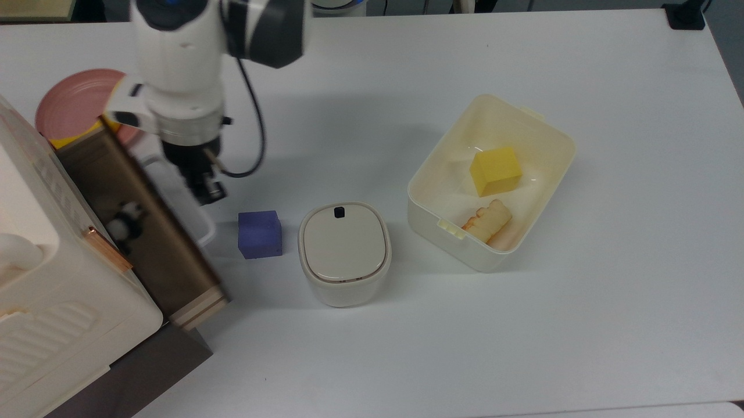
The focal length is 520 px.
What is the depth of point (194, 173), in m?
0.688
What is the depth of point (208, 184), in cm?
68.5
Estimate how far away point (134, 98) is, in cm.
59.0
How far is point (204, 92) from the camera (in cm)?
55.1
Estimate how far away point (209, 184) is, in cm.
68.5
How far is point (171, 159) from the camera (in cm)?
64.9
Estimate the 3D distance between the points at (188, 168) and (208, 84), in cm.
14.8
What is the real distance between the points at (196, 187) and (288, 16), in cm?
28.8
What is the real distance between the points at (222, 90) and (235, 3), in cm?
9.6
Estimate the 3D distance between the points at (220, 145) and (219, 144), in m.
0.003
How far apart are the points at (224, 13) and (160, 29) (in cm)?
9.8
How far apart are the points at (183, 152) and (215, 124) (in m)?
0.059
